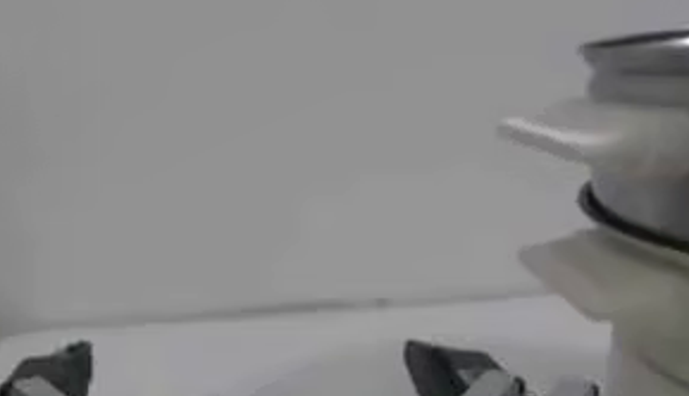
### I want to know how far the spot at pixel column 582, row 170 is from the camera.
71.1 cm

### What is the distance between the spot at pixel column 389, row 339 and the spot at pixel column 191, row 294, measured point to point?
19.3 cm

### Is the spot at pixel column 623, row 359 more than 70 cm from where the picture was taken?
no

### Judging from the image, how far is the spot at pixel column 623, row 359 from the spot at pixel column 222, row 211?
40.4 cm

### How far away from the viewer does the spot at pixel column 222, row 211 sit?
70.4 cm

